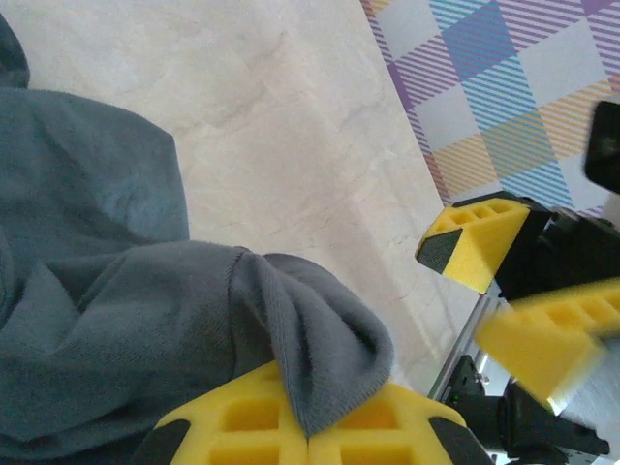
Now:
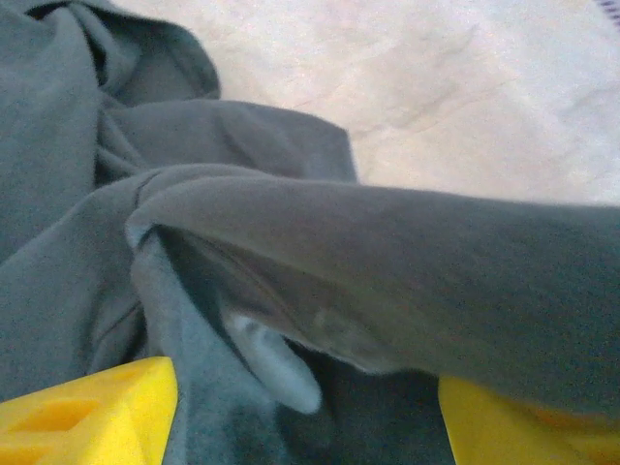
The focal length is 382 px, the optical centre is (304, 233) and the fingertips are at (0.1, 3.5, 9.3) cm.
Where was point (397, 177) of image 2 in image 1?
[213, 174]
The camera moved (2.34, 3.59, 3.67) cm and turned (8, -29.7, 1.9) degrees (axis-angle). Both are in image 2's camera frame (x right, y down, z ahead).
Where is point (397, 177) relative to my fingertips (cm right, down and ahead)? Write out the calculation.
Match in image 1: (213, 174)
Lens distortion: small
With the camera's turn undone = (213, 174) rotated by (-8, 29.7, -1.9) degrees = (415, 228)
Parallax in y = 228 - 177 = 51 px
Pixels from centre = 228 - 233 = -5 px
Depth = (focal length * move down - pixels from centre * move ahead) / parallax = (382 * 3.59 - (-5) * 3.67) / 51 = (1371.38 - (-18.35)) / 51 = 1389.73 / 51 = 27.2 cm
Right of the camera = (x - centre x) * depth / focal length = (397 - 304) * 27.2 / 382 = 6.6 cm
Down from the camera = (y - centre y) * depth / focal length = (177 - 233) * 27.2 / 382 = -4.0 cm
Offset = (right, down, depth) - fingertips = (6.6, -4.0, 27.2) - (0.1, 3.5, 9.3) = (6.5, -7.5, 17.9) cm
Between the fingers? no
